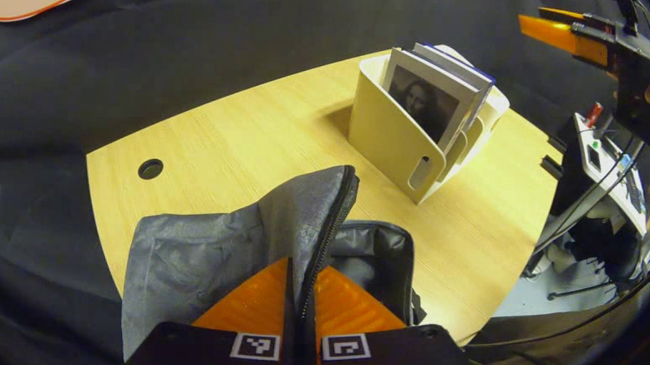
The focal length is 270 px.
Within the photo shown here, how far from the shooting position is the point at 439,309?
0.360 m

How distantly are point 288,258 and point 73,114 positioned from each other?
0.562 m

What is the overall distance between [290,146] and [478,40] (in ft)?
4.148

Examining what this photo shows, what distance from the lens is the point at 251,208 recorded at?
0.402 metres

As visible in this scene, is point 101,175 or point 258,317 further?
point 101,175

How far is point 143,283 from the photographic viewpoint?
0.281m

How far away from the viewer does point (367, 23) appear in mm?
678

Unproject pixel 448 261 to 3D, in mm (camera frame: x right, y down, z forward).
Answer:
(219, 160, 419)

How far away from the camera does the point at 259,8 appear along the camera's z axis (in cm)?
43.6

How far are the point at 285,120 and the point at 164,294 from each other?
0.471 m

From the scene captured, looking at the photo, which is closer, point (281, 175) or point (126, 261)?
point (126, 261)

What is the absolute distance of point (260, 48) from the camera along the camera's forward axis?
547mm

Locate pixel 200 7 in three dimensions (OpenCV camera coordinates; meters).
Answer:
(-0.222, -0.366, 0.355)

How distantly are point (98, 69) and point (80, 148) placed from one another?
22.8 centimetres

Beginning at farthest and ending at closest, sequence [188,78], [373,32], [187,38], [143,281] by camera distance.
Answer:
[373,32]
[188,78]
[187,38]
[143,281]

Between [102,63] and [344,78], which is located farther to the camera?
[344,78]

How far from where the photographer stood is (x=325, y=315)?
9.0 cm

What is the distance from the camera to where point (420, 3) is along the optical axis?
71.7 cm

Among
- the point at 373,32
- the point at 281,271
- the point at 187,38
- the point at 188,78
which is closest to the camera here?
the point at 281,271

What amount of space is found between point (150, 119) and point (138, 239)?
1.152 feet

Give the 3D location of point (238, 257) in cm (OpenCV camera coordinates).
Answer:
(-11.8, 12.3, 34.9)

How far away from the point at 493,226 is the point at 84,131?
35.47 inches

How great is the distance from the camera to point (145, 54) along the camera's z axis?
0.367m
